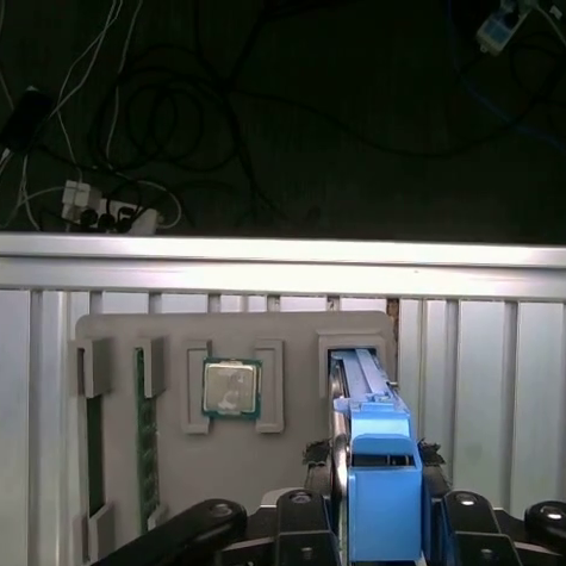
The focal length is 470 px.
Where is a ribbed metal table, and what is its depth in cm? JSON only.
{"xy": [553, 395], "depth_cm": 31.8}
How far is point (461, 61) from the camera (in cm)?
112.5
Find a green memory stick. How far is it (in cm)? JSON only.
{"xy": [142, 434], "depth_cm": 28.5}
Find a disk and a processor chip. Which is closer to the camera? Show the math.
Disk: pixel (377, 418), depth ~ 14.5 cm
Processor chip: pixel (231, 390), depth ~ 29.5 cm
Comparison: 14.5 < 29.5
Closer: disk
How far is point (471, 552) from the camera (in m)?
0.088
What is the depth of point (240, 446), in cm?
30.9
